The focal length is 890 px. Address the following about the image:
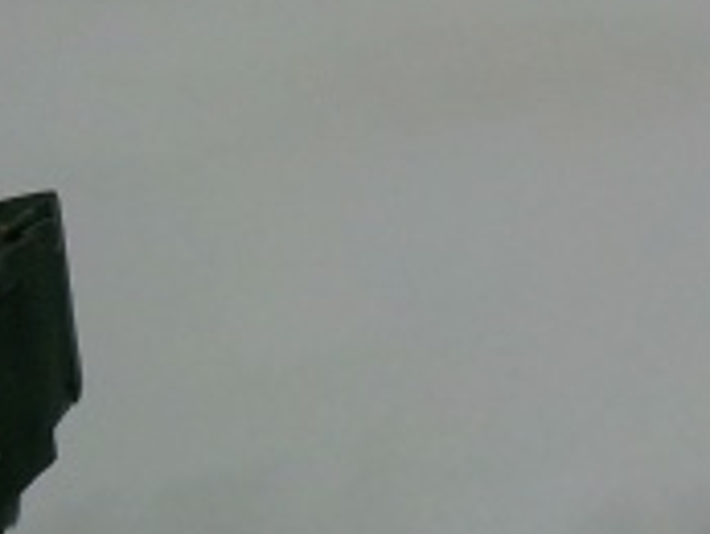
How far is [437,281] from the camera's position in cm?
22.6

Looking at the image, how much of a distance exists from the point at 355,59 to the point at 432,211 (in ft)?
0.29

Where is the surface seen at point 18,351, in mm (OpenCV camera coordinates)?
(-29, 7, 81)

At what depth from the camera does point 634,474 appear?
184 millimetres

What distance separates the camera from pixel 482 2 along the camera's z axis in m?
0.35

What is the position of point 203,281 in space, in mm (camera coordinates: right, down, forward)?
(-37, 3, 224)

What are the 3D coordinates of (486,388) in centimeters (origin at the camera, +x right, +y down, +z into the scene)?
(3.0, 2.7, 20.0)

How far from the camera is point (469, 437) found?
190 millimetres

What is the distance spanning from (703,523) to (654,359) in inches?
1.69

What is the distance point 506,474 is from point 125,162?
14.5 centimetres

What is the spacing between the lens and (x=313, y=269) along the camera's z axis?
22.9 centimetres

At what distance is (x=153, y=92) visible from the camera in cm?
29.1

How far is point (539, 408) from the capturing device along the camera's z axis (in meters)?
0.20

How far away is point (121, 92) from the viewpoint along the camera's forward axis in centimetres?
29.0

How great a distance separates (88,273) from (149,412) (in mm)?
49

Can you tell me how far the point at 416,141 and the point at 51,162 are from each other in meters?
0.11

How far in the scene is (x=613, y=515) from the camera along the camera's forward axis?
17.6cm

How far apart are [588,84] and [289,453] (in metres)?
0.18

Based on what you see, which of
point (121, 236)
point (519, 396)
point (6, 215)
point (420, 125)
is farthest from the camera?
point (420, 125)

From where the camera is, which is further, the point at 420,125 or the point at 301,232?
the point at 420,125

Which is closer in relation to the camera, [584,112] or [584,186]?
[584,186]

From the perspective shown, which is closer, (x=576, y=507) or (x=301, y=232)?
(x=576, y=507)

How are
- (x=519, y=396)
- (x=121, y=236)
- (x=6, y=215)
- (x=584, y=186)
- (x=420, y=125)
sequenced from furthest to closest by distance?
(x=420, y=125) > (x=584, y=186) > (x=121, y=236) > (x=519, y=396) > (x=6, y=215)
